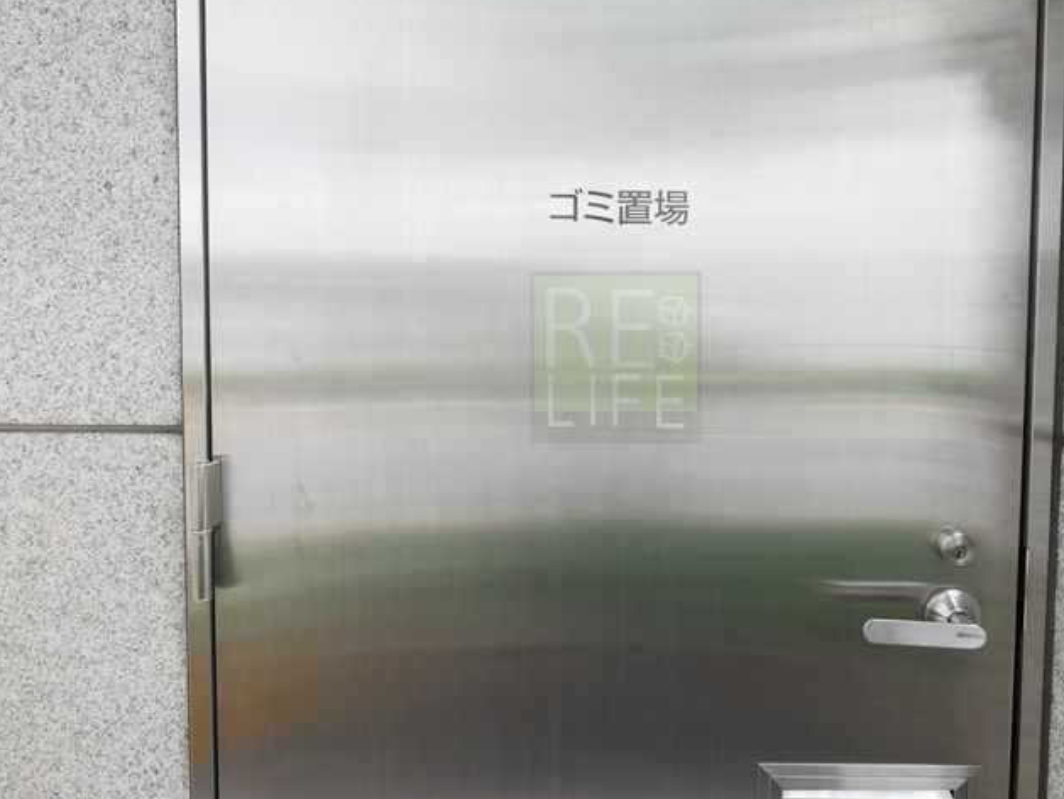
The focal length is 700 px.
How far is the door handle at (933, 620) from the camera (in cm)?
69.3
